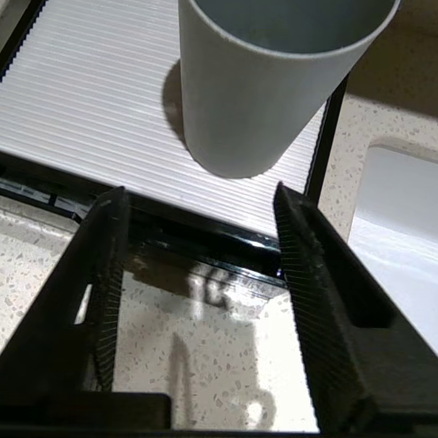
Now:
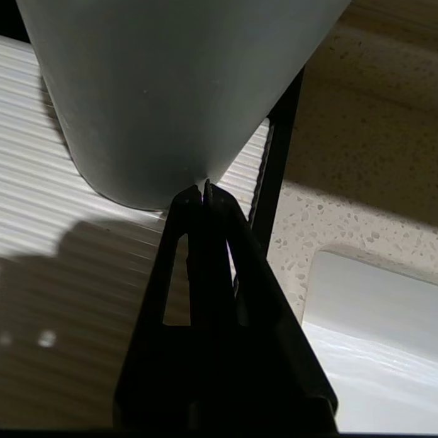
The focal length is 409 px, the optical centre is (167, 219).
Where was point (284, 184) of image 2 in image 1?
[349, 96]
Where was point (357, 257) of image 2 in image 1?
[402, 147]
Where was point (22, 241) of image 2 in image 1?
hidden
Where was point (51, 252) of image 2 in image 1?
hidden
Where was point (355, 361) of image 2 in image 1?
[403, 252]
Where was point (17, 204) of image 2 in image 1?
hidden
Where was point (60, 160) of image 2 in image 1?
hidden
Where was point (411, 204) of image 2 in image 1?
out of view
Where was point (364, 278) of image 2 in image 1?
[408, 167]
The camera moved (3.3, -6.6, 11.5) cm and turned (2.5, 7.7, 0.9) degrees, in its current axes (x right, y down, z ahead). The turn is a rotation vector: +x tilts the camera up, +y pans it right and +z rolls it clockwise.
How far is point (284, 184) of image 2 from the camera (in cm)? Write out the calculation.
Match in image 1: (349, 96)
Lens distortion: small
Corrected for the turn = (349, 96) rotated by (-2.5, -7.7, -0.9) degrees = (283, 118)
Disparity in y = 118 - 184 = -66 px
Pixels from centre = 118 - 219 = -101 px
Depth = (focal length * move down - pixels from centre * move ahead) / disparity = (409 * (-6.6) - (-101) * 11.5) / (-66) = (-2699.4 - (-1161.5)) / (-66) = -1537.9 / (-66) = 23.3 cm
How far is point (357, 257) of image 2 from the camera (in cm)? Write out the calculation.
Match in image 1: (402, 147)
Lens distortion: small
Corrected for the turn = (402, 147) rotated by (-2.5, -7.7, -0.9) degrees = (332, 166)
Disparity in y = 166 - 257 = -91 px
Pixels from centre = 166 - 219 = -53 px
Depth = (focal length * move down - pixels from centre * move ahead) / disparity = (409 * (-6.6) - (-53) * 11.5) / (-91) = (-2699.4 - (-609.5)) / (-91) = -2089.9 / (-91) = 23.0 cm
